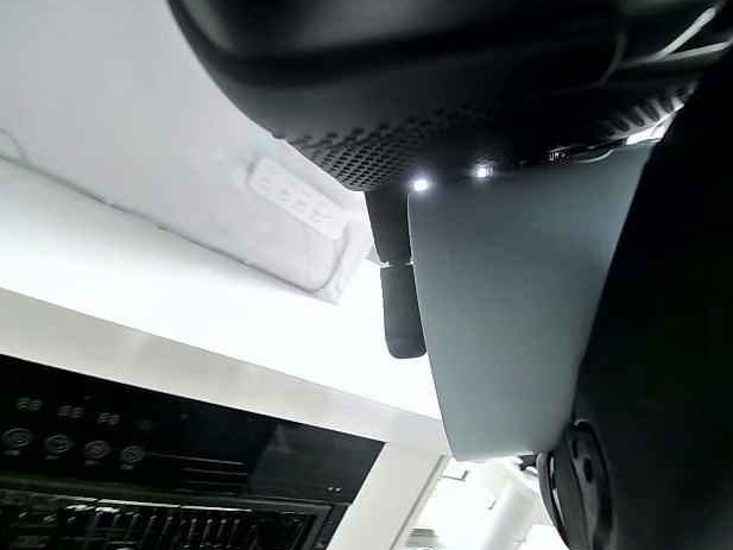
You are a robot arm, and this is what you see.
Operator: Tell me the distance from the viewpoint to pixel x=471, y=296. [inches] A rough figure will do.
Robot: Roughly 3 inches
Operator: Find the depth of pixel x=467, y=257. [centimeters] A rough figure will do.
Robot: Roughly 8 centimeters
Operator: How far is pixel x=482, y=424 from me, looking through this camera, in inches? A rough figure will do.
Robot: Roughly 3 inches
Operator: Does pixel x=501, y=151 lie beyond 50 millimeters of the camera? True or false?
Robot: True
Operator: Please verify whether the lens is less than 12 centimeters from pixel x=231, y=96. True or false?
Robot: True
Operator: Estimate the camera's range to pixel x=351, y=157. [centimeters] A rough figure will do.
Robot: Roughly 6 centimeters
